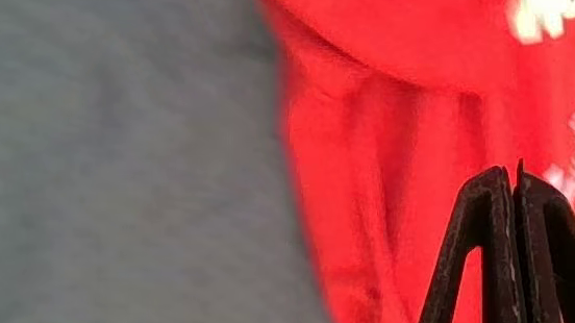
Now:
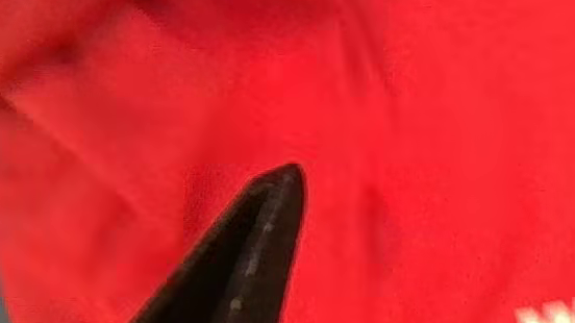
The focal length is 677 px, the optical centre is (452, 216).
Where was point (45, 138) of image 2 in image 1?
out of view
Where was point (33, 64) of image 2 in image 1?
out of view
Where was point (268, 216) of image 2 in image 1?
on the gripper
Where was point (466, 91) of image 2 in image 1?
out of view
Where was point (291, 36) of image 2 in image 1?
out of view
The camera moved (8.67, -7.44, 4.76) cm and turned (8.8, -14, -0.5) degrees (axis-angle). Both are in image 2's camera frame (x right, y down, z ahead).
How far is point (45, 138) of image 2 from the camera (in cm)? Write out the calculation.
In image 1: out of view, so can't triangulate
Depth ≈ 13.7 cm
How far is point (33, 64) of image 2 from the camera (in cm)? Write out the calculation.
In image 1: out of view, so can't triangulate
Depth ≈ 13.6 cm
